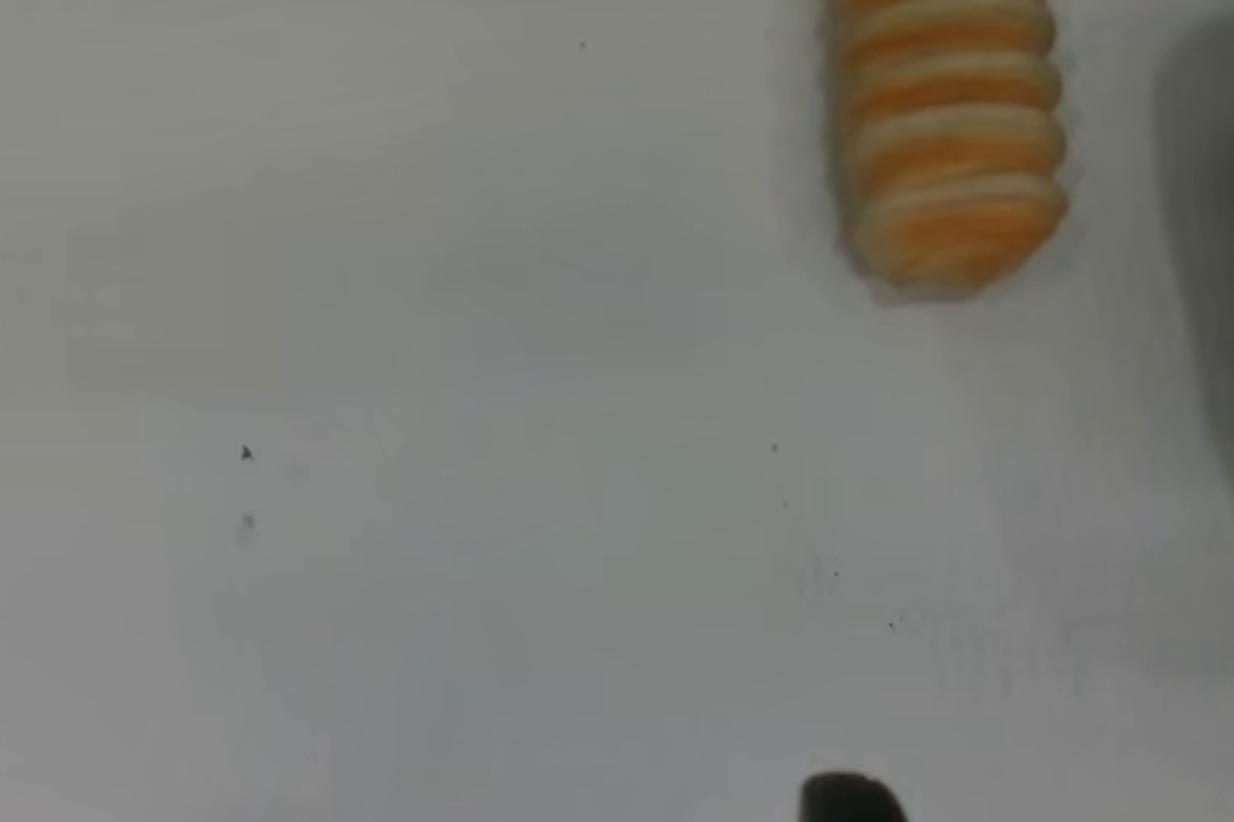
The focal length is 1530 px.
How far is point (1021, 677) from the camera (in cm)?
43.5
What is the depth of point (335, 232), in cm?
46.5
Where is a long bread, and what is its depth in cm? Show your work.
Location: (951, 91)
Endpoints: (833, 106), (1062, 94)
Apparent size = √((1062 - 833)² + (106 - 94)²) = 229 px
Physical size ≈ 6.4 cm
Distance from the camera = focal length × physical size / apparent size = 1530 × 6.4 / 229 = 42.8 cm
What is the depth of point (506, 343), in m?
0.457
